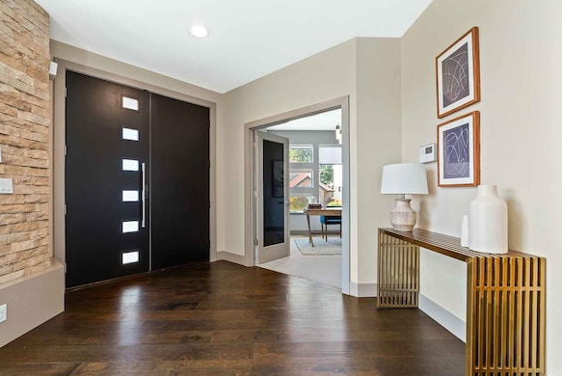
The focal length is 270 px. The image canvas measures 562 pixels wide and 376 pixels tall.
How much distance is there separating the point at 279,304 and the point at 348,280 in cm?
80

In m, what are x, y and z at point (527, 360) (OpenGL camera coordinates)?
(1.27, -0.89, -1.42)

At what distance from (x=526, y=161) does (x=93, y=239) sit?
393cm

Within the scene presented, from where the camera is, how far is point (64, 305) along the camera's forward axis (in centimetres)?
244

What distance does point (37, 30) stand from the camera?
2341 mm

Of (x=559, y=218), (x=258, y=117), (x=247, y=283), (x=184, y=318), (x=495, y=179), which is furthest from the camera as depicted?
(x=258, y=117)

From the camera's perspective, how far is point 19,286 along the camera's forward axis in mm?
1985

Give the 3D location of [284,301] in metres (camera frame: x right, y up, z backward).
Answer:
(0.03, -1.14, -2.68)

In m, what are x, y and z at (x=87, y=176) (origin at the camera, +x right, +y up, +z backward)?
(-2.23, 0.12, -3.01)

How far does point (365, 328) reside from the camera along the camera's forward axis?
7.08 feet

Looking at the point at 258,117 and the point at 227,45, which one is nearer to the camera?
the point at 227,45

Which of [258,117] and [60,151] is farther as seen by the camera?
[258,117]

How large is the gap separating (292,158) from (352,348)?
5.79 metres

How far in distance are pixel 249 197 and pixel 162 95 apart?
6.16 ft

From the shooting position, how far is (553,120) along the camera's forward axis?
4.57 feet

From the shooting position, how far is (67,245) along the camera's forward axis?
2.86m

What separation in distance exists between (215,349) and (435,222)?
2038mm

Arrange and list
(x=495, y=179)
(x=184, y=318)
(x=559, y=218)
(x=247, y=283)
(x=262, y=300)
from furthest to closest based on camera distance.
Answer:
(x=247, y=283) > (x=262, y=300) > (x=184, y=318) > (x=495, y=179) > (x=559, y=218)

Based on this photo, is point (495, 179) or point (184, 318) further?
point (184, 318)

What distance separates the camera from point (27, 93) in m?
2.20

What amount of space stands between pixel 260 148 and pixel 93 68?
2.31 meters

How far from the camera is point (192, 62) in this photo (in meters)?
3.38

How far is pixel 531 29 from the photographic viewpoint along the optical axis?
152 centimetres
